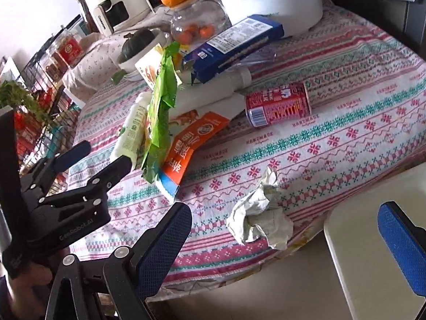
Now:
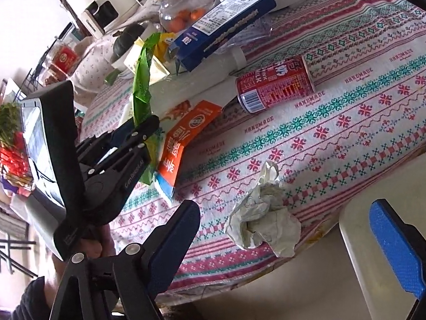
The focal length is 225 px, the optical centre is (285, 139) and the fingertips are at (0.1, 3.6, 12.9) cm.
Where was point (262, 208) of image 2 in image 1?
[264, 204]
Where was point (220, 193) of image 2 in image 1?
[220, 194]
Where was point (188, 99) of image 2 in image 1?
[196, 109]
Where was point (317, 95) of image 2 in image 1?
[312, 118]
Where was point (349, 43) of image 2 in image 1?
[343, 75]
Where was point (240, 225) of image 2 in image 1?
[243, 218]
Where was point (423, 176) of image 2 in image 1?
[400, 192]
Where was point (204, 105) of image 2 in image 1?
[212, 116]
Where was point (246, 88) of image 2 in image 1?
[254, 105]
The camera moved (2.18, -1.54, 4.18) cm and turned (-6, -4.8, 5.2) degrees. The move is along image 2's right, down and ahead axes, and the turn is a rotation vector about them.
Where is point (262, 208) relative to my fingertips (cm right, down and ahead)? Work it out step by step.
Match in image 1: (264, 204)
Lens distortion: small
With the camera's turn undone = (264, 204) rotated by (6, 4.8, -5.2) degrees = (288, 180)
Parallax in y = 180 - 208 = -28 px
Pixels from centre = 180 - 139 = 41 px
Depth = (focal length × move down - pixels from centre × move ahead) / parallax = (225 × (-1.54) - 41 × 4.18) / (-28) = (-346.5 - 171.38) / (-28) = -517.88 / (-28) = 18.5 cm
Right of the camera ≈ -2.0 cm
Down from the camera ≈ 5.8 cm
From the fingertips = (right, down, depth) - fingertips = (-2.0, 5.8, 18.5) - (0.1, 3.6, 12.9) = (-2.1, 2.2, 5.6) cm
Would closing now pinch that exact spot? no
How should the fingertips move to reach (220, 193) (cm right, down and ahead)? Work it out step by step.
Match in image 1: (220, 194)
Lens distortion: small
With the camera's turn undone = (220, 194) rotated by (6, 4.8, -5.2) degrees = (245, 173)
Parallax in x = 245 - 220 = 25 px
Pixels from centre = 245 - 285 = -40 px
Depth = (focal length × move right - pixels from centre × move ahead) / parallax = (225 × 2.18 - (-40) × 4.18) / 25 = (490.5 - (-167.2)) / 25 = 657.7 / 25 = 26.3 cm
Right of the camera ≈ -8.1 cm
Down from the camera ≈ 6.7 cm
From the fingertips = (right, down, depth) - fingertips = (-8.1, 6.7, 26.3) - (0.1, 3.6, 12.9) = (-8.2, 3.1, 13.4) cm
Would closing now pinch that exact spot? no
